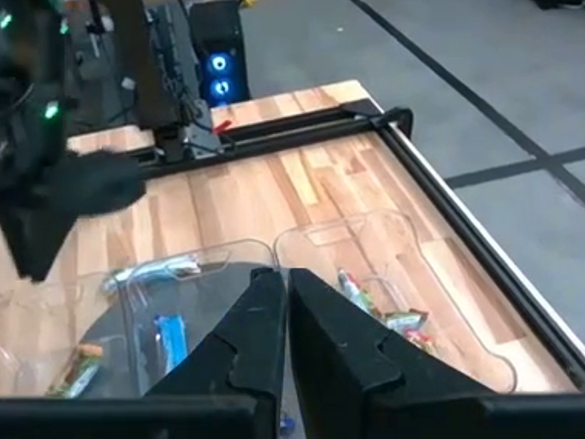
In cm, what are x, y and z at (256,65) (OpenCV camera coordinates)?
(-22.1, -91.5, 295.8)

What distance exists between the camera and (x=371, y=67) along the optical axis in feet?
9.42

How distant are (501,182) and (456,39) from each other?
1.36 metres

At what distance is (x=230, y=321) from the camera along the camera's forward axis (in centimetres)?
7.9

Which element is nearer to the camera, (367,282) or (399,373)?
(399,373)

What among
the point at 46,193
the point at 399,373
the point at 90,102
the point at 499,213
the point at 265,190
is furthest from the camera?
the point at 90,102

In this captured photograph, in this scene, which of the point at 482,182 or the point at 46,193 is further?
the point at 482,182

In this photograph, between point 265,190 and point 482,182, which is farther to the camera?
point 482,182

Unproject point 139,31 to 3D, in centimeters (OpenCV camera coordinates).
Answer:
(-19.8, -24.2, 62.5)

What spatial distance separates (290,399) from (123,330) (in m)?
0.23

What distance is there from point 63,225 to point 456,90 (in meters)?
2.57

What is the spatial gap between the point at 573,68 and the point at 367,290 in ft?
8.84

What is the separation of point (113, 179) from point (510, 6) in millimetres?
3719

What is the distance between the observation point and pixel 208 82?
216.2cm

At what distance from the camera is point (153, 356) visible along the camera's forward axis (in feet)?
1.94

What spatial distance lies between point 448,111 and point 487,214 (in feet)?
2.42

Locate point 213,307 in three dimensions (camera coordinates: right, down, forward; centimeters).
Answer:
(-10.4, 11.3, 64.5)

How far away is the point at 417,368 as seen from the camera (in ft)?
0.22

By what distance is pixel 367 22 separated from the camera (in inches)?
131.04

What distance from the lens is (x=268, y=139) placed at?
898mm

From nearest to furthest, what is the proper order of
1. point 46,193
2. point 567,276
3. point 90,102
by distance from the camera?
point 46,193 < point 567,276 < point 90,102

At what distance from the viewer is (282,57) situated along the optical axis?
9.866 ft

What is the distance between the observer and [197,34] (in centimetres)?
205.7
